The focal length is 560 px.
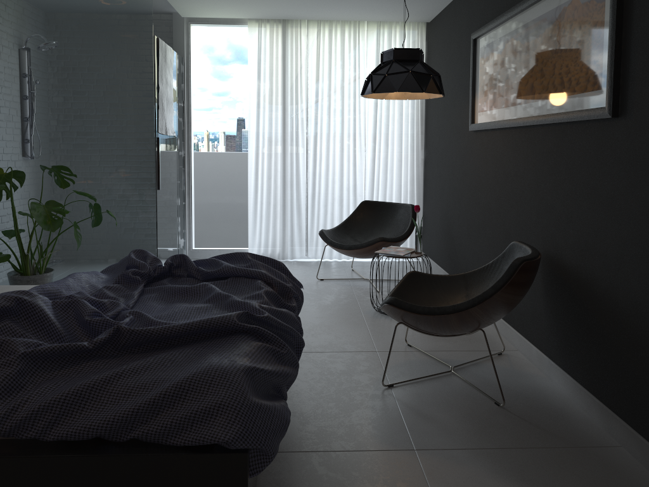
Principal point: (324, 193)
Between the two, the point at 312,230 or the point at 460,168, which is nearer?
the point at 460,168

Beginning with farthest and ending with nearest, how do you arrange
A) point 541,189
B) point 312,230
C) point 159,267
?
point 312,230 → point 541,189 → point 159,267

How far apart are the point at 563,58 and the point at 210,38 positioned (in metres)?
3.95

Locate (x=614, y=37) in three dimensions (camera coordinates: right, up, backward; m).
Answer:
(1.19, 0.64, -2.30)

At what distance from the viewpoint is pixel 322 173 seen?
590cm

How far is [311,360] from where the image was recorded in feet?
10.4

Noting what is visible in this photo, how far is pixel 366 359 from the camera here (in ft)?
10.4

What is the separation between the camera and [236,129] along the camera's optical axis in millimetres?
5905

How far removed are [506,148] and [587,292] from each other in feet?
4.13

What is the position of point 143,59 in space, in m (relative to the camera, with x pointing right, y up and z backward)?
(-1.48, 1.09, -4.58)

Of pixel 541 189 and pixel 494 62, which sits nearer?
pixel 541 189

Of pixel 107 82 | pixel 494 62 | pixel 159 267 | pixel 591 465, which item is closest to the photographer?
pixel 591 465

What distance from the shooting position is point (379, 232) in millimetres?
5263

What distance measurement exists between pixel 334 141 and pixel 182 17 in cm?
200

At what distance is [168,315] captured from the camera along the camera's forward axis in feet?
7.38

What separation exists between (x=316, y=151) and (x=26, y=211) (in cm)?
272

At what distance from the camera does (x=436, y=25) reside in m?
5.42

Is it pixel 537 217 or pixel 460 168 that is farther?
pixel 460 168

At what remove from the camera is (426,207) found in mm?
5777

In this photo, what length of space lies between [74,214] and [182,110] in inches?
62.7

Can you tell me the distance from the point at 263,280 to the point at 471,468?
3.80 ft

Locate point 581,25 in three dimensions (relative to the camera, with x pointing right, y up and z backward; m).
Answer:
(1.20, 0.79, -2.62)

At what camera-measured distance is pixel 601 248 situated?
245cm
